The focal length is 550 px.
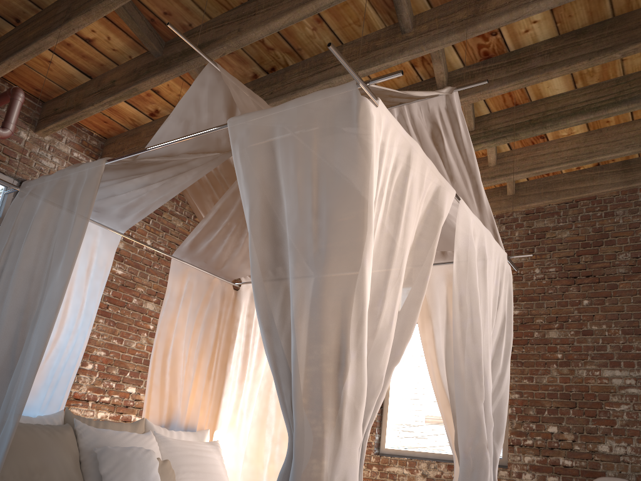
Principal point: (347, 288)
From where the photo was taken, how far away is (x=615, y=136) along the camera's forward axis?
4378 mm

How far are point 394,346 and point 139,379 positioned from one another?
3.85 meters

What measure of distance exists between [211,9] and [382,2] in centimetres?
109

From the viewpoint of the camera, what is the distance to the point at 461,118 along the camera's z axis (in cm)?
286

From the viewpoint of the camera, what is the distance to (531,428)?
4.66 metres

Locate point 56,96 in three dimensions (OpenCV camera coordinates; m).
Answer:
(-2.36, -1.55, 4.47)

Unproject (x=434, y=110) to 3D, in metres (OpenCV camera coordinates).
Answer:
(0.45, -0.94, 2.91)

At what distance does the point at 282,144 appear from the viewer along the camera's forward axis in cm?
206

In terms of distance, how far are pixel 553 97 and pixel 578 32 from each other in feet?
2.14

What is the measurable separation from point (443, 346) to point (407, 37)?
1.93m

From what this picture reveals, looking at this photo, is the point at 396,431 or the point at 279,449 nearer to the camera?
the point at 279,449

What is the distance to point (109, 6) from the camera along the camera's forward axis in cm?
319

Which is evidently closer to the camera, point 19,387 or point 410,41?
point 19,387

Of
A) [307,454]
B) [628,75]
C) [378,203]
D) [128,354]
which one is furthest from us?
[128,354]

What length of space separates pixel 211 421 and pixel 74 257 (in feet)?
6.94

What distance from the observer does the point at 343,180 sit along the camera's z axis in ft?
6.12

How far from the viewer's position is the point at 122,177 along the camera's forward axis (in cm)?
314

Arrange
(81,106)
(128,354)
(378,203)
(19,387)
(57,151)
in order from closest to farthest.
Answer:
(378,203), (19,387), (81,106), (57,151), (128,354)

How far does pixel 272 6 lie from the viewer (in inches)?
129

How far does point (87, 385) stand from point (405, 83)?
3.60m

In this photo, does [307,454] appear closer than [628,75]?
Yes

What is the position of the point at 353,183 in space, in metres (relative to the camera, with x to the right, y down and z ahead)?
(0.02, -0.35, 1.84)

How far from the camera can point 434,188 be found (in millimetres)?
2438
